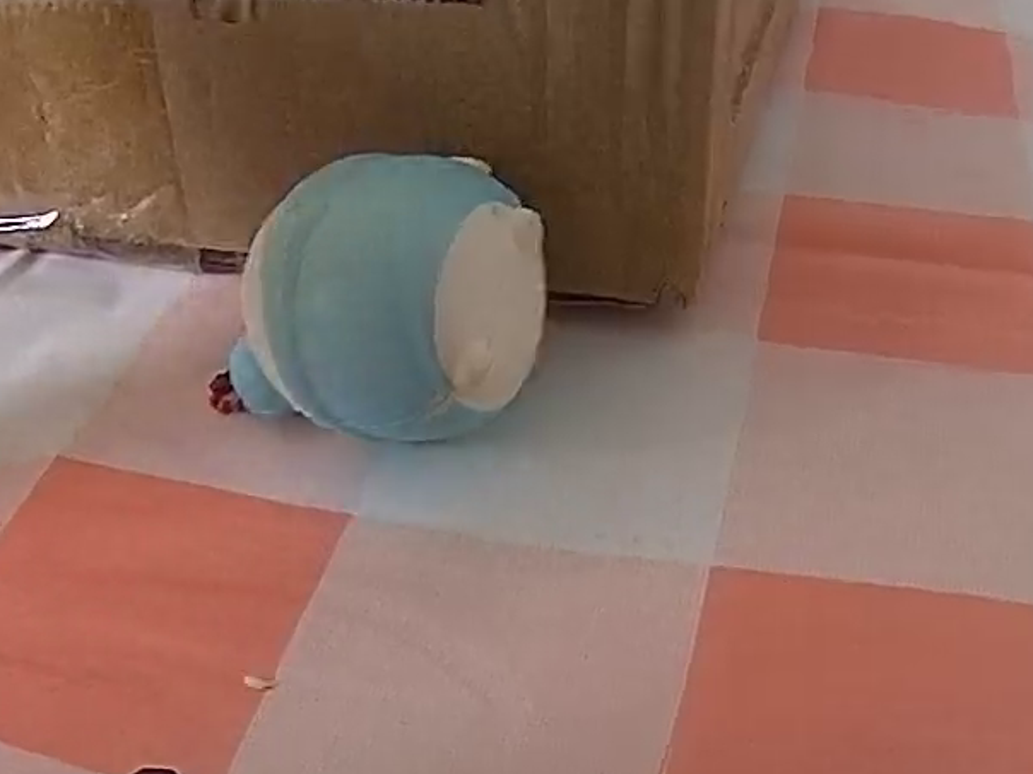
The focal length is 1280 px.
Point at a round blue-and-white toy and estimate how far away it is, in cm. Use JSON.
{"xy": [397, 275], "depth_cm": 17.9}
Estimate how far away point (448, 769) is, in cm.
16.1
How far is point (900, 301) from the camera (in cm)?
23.9
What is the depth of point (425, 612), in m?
0.181
